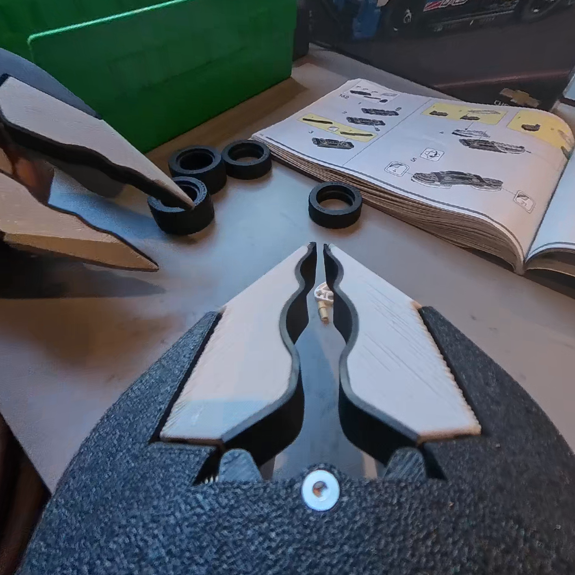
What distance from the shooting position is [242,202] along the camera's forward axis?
0.901 feet

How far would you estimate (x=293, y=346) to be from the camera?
0.283ft

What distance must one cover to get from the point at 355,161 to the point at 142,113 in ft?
0.614

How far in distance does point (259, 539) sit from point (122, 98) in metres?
0.319

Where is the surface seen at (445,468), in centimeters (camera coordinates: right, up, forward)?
(2.9, -3.2, 5.6)

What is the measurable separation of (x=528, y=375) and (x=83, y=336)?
260 millimetres

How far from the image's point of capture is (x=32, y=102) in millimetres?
181

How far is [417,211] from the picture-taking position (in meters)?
0.239

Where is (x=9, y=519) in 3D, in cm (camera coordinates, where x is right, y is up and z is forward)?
(-13.3, -11.3, 17.9)

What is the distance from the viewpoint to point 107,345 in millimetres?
205

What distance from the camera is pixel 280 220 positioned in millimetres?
260

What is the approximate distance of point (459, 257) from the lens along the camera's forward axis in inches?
9.00

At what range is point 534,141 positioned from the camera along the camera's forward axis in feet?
0.859

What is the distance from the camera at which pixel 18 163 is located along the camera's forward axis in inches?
8.23

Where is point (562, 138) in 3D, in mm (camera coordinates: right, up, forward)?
(254, 138, 270)
